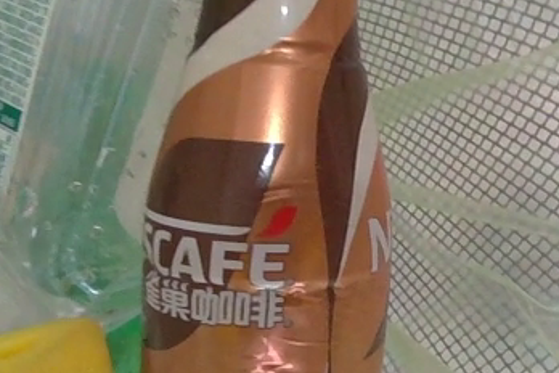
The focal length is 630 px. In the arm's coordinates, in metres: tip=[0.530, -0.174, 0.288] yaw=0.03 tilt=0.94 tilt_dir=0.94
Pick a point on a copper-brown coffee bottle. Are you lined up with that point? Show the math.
Copper-brown coffee bottle: at (259, 225)
Where the gripper would land if lowered straight down: (245, 331)
Gap right in the image ≈ 0.000 m
Gap up in the image ≈ 0.021 m
Image right, in the arm's axes = (cos(yaw), sin(yaw)) = (cos(0.03), sin(0.03)) = (1.000, 0.030)
Image up, in the arm's axes = (-sin(yaw), cos(yaw)) = (-0.030, 1.000)
Move = gap right × image right + gap up × image up = 0.000 × (1.000, 0.030) + 0.021 × (-0.030, 1.000) = (-0.001, 0.021) m
New position = tip + move = (0.530, -0.174) + (-0.001, 0.021) = (0.529, -0.153) m
Distance to move = √((-0.001)² + 0.021²) = 0.021 m
Lined up (within 0.02 m)? 0.021 ≥ 0.02, so no
